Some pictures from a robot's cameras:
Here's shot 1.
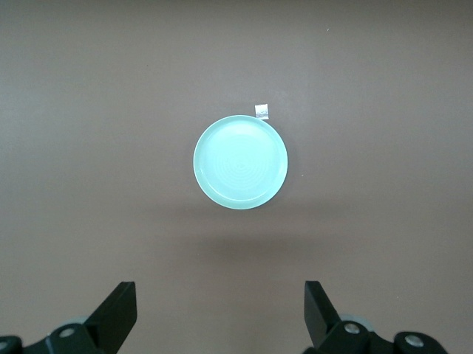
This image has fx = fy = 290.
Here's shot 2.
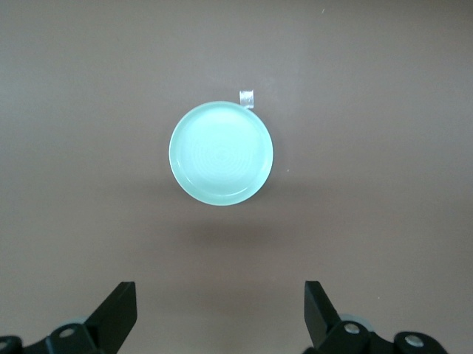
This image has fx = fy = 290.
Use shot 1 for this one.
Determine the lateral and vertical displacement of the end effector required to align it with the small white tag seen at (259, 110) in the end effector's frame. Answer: 51mm right, 164mm up
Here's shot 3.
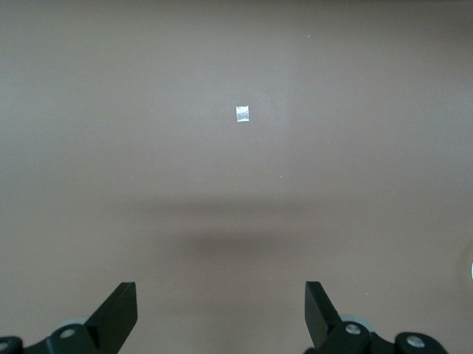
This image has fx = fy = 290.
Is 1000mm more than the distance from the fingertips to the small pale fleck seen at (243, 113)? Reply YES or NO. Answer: YES
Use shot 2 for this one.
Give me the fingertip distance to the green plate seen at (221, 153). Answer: 378mm
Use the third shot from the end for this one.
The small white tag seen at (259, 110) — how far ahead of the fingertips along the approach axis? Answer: 415mm
